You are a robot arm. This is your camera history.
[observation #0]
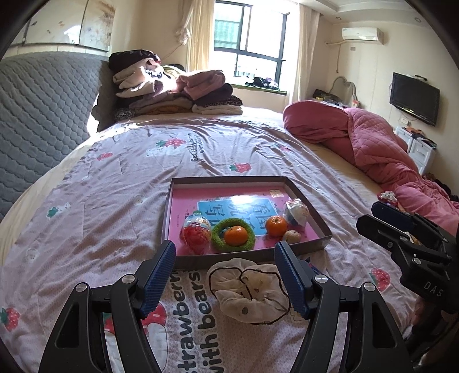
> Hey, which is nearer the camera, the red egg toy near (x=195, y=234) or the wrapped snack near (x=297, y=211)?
red egg toy
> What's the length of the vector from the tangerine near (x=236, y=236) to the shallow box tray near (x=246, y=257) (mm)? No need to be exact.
39
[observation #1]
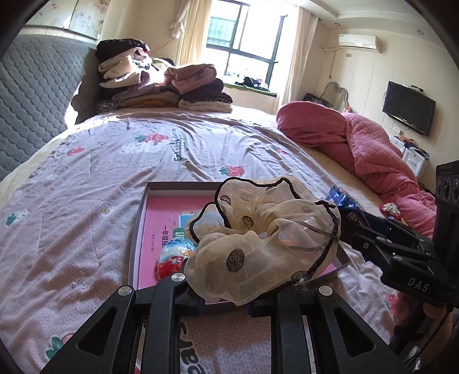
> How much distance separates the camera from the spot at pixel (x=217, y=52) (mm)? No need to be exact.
2495
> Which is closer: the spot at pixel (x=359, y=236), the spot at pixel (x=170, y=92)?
spot at pixel (x=359, y=236)
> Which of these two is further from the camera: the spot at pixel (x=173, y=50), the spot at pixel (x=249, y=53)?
spot at pixel (x=249, y=53)
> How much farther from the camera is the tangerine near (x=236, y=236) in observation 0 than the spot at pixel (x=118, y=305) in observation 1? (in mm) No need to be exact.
225
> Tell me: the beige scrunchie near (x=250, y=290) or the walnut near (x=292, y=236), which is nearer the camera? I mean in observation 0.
beige scrunchie
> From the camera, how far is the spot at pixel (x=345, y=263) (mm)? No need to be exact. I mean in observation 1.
220
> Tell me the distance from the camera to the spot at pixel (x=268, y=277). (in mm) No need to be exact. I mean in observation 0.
195
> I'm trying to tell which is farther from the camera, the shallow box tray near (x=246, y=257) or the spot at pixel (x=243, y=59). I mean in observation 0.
spot at pixel (x=243, y=59)
